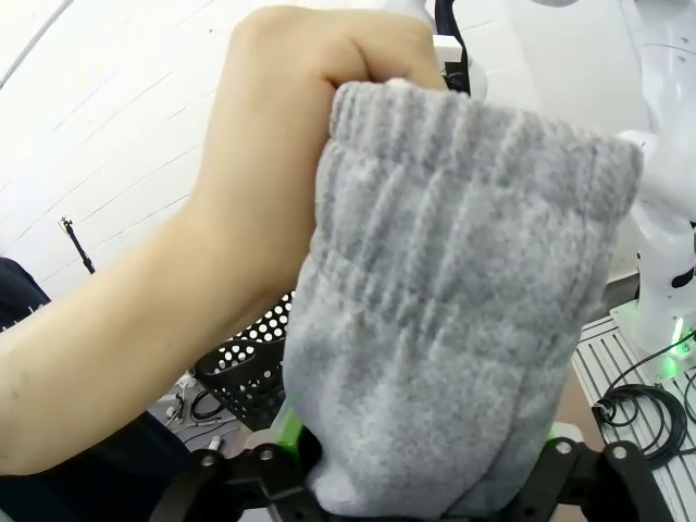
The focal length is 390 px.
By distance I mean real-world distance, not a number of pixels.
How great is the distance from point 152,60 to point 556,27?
1768 millimetres

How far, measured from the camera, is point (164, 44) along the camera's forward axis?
4.747 ft

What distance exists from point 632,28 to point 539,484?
193.6 cm

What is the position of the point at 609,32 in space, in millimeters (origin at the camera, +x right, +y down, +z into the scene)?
(1115, -995, 1185)

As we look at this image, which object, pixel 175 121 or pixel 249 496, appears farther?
pixel 175 121

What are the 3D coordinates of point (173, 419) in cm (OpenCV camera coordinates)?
(-109.1, 96.1, 217.3)

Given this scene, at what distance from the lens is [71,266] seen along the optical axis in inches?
80.88

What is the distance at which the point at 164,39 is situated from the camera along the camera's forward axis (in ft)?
4.716

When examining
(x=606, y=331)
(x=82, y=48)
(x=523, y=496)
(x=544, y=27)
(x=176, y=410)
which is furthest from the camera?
(x=176, y=410)

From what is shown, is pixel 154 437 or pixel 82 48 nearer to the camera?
pixel 154 437

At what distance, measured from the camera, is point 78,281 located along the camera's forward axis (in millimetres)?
2100

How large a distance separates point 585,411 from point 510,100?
53.91 inches

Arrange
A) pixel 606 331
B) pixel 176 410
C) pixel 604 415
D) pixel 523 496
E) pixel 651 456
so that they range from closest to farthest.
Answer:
pixel 523 496
pixel 651 456
pixel 604 415
pixel 606 331
pixel 176 410

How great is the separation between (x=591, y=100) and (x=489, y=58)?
1.594 feet

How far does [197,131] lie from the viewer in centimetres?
162.7

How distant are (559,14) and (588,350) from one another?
136.5 cm

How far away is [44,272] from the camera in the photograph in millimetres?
2103

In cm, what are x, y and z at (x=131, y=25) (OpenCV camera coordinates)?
(-101.2, -112.4, 139.3)

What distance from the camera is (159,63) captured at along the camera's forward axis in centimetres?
149.0

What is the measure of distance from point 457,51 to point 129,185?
195.1 centimetres

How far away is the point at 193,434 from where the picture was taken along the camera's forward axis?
1981 millimetres

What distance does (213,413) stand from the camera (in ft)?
6.768

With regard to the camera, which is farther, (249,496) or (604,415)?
(604,415)
